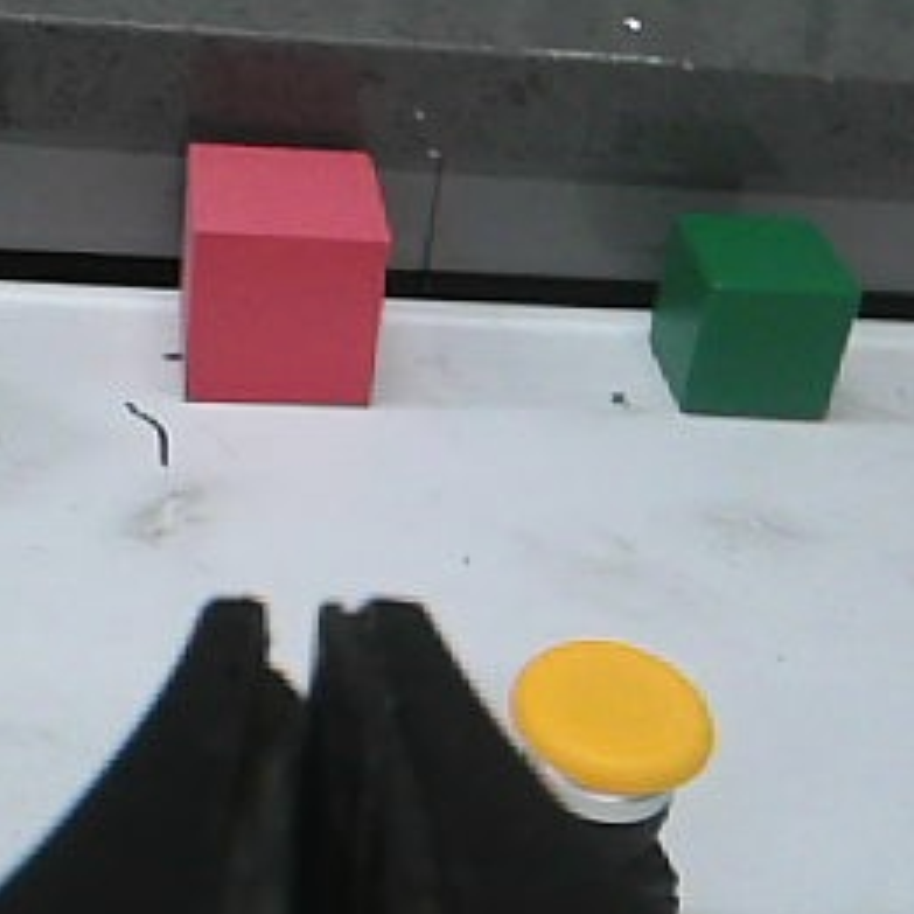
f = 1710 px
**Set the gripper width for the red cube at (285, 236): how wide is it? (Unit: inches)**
2.4 in

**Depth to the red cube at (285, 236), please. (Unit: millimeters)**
504 mm

